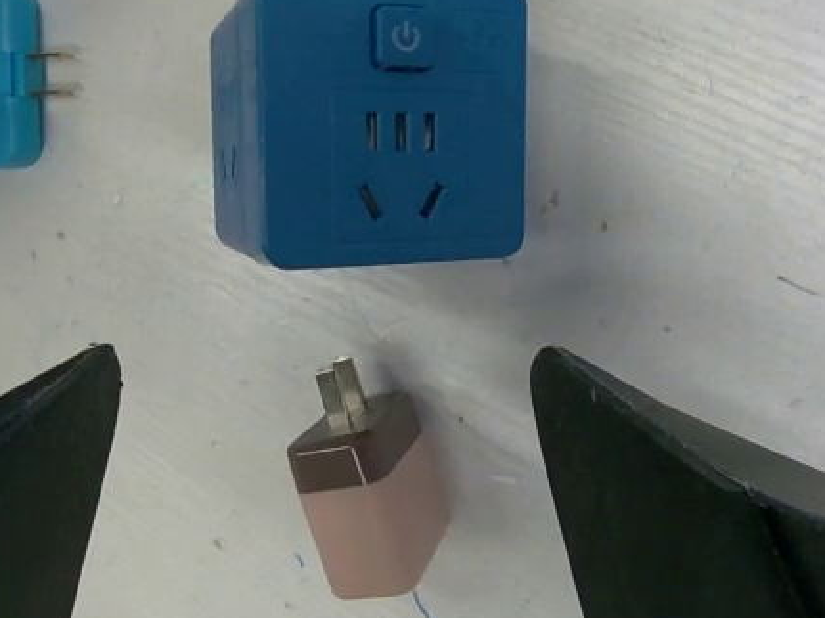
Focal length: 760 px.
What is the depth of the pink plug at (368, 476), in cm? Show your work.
Physical size ≈ 6.1 cm
Opposite edges: (329, 366), (409, 589)
Apparent size = √((409 - 329)² + (589 - 366)²) = 237 px
Distance from the camera = focal length × physical size / apparent size = 760 × 6.1 / 237 = 19.6 cm
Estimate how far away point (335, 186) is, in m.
0.15
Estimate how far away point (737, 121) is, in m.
0.18
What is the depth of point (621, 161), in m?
0.20
